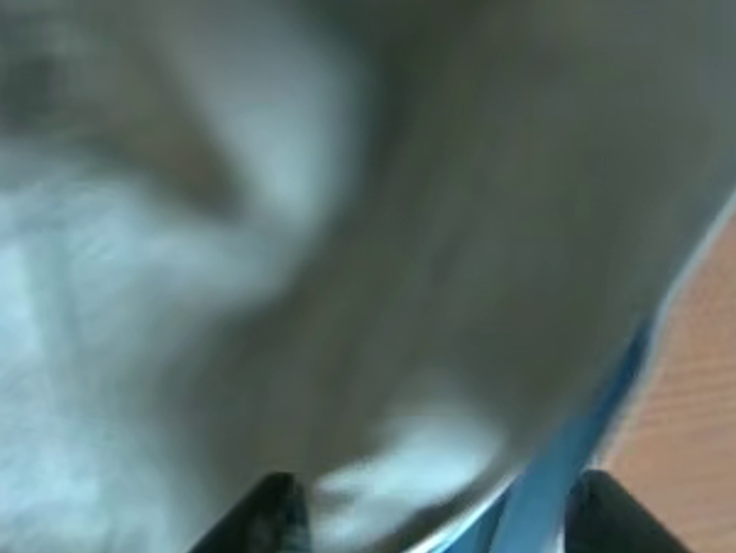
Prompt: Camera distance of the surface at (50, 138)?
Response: 145mm

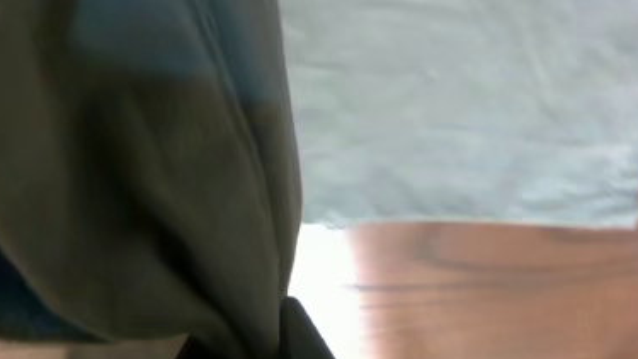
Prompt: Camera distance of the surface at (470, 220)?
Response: 385mm

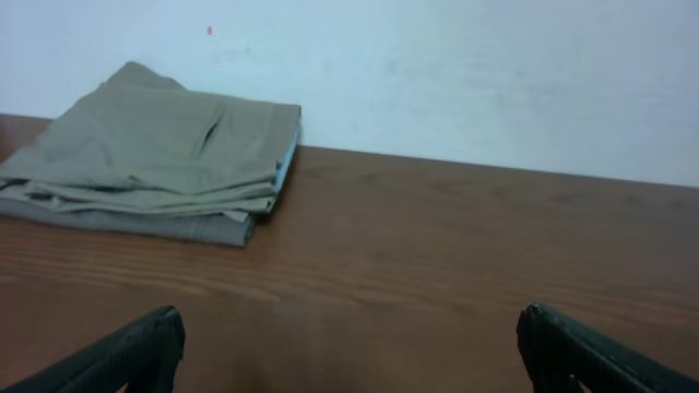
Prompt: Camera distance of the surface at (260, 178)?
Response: 391mm

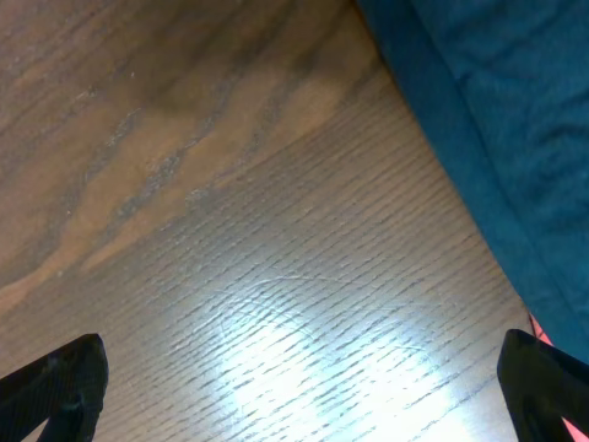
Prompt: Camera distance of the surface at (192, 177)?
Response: 181mm

